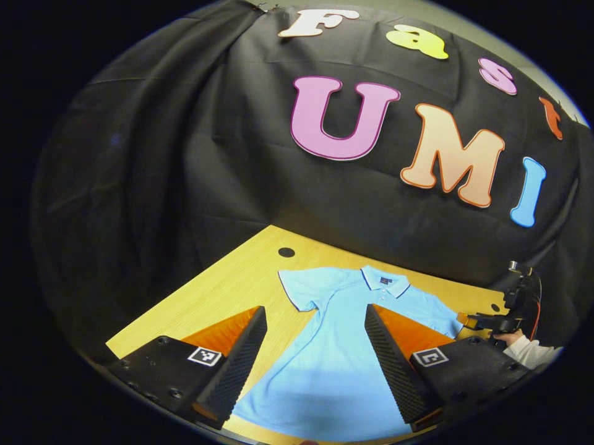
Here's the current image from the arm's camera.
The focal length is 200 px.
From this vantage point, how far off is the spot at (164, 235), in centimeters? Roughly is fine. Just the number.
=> 67
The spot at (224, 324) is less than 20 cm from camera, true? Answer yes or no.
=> yes
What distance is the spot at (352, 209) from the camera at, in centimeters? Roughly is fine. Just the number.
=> 59
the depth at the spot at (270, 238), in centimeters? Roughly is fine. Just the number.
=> 67
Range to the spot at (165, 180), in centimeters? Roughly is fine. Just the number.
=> 61
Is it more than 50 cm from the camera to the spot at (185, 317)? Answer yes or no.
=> no
